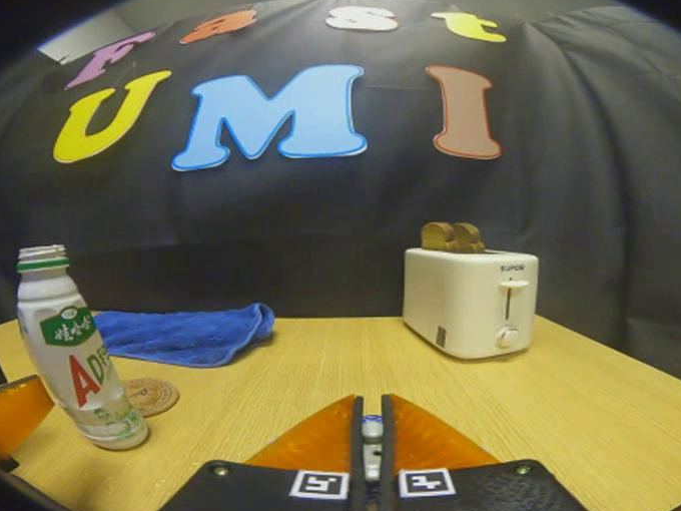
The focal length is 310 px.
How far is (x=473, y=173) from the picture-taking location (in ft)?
1.81

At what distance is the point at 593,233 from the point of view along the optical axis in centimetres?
47.8

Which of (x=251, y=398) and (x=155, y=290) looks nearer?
(x=251, y=398)

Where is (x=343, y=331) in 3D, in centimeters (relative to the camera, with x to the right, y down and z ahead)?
(0.4, 14.6, 50.7)

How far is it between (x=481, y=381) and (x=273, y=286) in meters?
0.42

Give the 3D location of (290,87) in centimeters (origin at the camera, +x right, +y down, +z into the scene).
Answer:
(-10.4, -40.6, 52.3)

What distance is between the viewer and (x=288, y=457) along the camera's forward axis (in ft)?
0.25

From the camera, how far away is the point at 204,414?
23.4 cm

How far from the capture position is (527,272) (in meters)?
0.34

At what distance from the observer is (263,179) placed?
1.814 feet

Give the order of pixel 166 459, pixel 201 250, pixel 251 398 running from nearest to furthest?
pixel 166 459, pixel 251 398, pixel 201 250

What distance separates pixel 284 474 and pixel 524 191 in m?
0.69

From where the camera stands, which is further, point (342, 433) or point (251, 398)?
point (251, 398)

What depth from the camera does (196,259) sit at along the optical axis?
586 mm

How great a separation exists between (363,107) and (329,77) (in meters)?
0.12

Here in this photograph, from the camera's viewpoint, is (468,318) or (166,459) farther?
(468,318)

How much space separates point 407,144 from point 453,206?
165 millimetres

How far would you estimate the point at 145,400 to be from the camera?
0.24 m

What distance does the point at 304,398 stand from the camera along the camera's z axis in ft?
0.91

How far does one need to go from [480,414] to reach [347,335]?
28.5 centimetres

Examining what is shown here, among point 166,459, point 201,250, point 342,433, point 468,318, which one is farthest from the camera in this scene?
point 201,250

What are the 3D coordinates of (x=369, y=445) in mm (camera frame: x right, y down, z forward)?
(10, 77, 89)

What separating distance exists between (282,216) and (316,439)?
50.6cm
